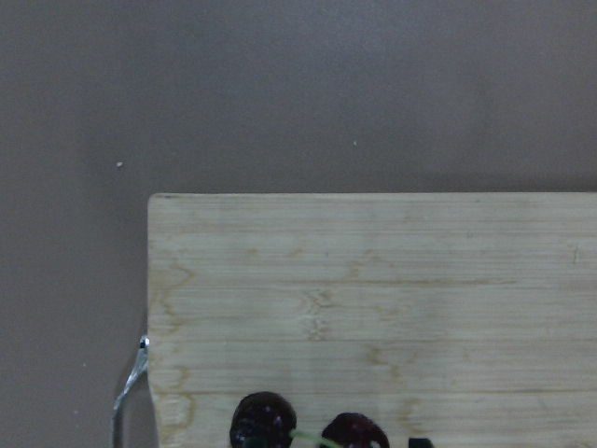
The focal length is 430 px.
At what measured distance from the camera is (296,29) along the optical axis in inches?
8.08

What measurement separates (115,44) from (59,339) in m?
0.142

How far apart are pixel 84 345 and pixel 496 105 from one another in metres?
0.226

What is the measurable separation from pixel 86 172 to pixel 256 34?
0.341 feet

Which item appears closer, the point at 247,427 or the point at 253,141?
the point at 247,427

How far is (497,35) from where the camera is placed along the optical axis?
0.205m

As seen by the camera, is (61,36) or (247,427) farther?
(61,36)

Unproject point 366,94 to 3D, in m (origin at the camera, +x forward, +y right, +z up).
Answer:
(0.205, 0.032, 0.061)

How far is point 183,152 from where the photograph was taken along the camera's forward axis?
0.672 feet

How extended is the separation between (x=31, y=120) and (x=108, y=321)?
0.102 metres

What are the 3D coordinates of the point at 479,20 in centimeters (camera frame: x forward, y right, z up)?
(20.5, 8.6, 9.7)

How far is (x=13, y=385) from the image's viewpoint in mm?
203

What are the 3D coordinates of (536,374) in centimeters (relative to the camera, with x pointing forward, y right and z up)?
(18.9, 10.4, -6.7)

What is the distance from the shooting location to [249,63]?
0.673ft

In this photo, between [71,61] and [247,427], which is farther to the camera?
[71,61]

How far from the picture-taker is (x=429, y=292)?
0.191 meters

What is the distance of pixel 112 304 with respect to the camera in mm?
204

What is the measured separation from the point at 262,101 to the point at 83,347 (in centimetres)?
14.4

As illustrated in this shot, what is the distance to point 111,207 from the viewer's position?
20.5 cm

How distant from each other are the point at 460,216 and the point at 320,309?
7.4cm

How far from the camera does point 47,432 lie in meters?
0.203
